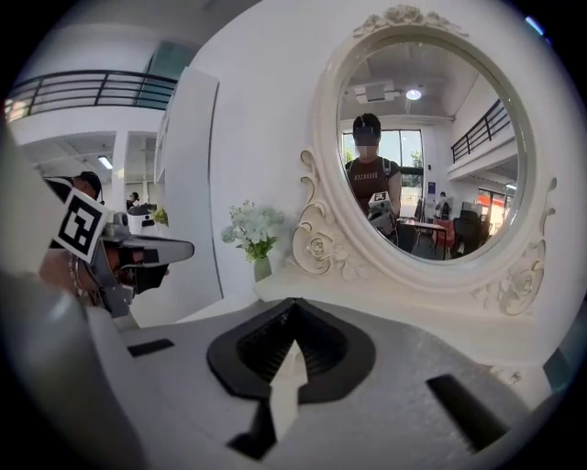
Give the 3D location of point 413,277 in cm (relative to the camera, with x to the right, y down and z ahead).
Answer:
(22.8, 9.0, 21.0)

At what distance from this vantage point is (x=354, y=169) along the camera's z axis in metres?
0.27

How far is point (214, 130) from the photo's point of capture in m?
0.65

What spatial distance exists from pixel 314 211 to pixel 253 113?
50.2 cm

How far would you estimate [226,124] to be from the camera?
0.57 metres

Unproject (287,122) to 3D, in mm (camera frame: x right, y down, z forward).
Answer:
(-24, -352, 379)

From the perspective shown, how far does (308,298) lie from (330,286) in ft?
0.24

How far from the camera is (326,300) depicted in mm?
273

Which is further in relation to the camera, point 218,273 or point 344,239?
point 218,273

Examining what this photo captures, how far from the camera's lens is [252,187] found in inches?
20.42

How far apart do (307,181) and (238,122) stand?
0.52 meters

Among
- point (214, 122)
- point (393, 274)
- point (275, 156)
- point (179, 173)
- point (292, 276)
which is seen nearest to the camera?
point (393, 274)

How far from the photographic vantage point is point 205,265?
778 millimetres

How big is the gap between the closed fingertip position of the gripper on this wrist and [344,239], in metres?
0.23

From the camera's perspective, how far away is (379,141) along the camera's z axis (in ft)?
0.78

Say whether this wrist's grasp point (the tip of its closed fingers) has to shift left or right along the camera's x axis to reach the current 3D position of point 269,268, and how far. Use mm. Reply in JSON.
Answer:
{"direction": "left", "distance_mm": 72}

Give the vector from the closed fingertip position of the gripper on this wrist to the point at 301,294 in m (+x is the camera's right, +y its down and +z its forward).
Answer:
(0.021, 0.089, 0.187)

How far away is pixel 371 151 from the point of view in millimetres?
251

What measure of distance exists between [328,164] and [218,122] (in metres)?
0.78

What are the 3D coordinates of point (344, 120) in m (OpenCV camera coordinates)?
(0.114, -0.253, 0.257)

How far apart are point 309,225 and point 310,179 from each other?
0.361ft

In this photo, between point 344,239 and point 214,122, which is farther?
point 214,122

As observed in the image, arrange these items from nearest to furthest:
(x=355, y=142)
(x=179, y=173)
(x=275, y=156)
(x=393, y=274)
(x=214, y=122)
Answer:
1. (x=393, y=274)
2. (x=355, y=142)
3. (x=275, y=156)
4. (x=179, y=173)
5. (x=214, y=122)

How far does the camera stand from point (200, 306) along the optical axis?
0.76 m

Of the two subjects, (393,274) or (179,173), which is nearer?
(393,274)

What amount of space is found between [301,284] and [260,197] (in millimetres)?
342

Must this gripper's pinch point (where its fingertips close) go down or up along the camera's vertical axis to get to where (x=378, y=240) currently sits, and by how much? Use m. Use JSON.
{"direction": "up", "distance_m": 0.035}
